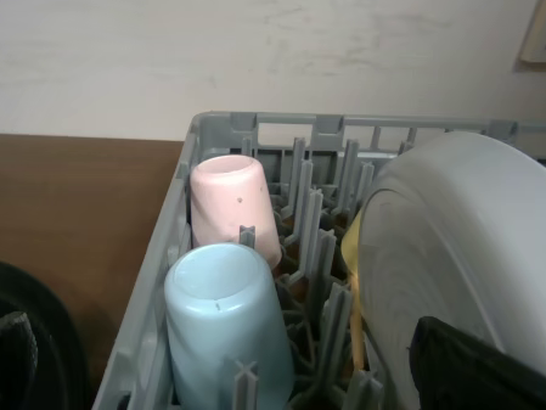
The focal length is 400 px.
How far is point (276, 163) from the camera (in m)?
0.467
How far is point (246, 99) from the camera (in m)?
0.588
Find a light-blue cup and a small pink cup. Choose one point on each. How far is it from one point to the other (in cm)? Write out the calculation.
Light-blue cup: pixel (225, 318), depth ≈ 18.7 cm
Small pink cup: pixel (230, 195), depth ≈ 29.1 cm
Difference in the image plane ≈ 5.7 cm
Depth difference = 29.1 - 18.7 = 10.4 cm
Distance = sqrt(difference in the image plane^2 + depth difference^2) = sqrt(5.7^2 + 10.4^2) = 11.9 cm
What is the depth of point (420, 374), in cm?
9.1
